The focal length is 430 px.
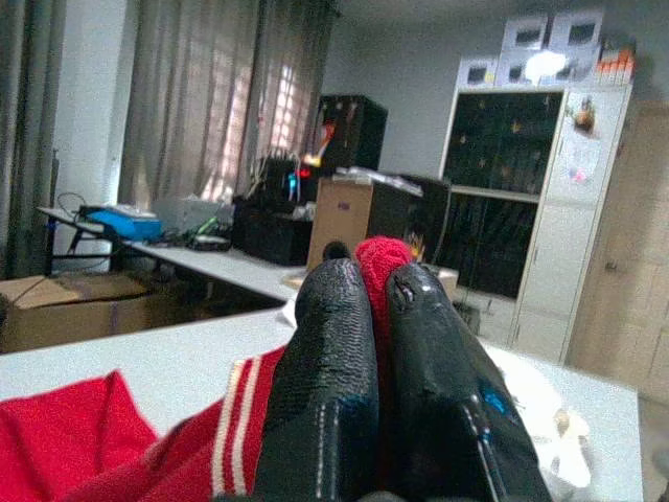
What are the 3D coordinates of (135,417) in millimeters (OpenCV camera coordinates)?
(-199, 162, 414)

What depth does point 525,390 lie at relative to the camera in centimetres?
67.4

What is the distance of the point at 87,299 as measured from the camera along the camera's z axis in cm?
121.5

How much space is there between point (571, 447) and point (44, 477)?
541 mm

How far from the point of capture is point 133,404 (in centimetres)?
42.9

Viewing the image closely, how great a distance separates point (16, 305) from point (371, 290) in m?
1.32

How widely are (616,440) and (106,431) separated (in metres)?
0.66

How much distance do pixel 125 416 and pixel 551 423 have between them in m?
0.49

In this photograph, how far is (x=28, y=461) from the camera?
0.33 metres

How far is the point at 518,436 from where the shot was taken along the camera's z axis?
0.06 metres

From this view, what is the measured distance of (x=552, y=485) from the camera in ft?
1.40

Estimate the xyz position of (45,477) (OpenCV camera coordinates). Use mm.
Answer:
(-221, 169, 319)

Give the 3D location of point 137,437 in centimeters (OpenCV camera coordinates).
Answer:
(-18.3, 16.8, 38.4)

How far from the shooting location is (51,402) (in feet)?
1.30

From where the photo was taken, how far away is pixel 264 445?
0.06 meters

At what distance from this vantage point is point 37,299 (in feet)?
3.75
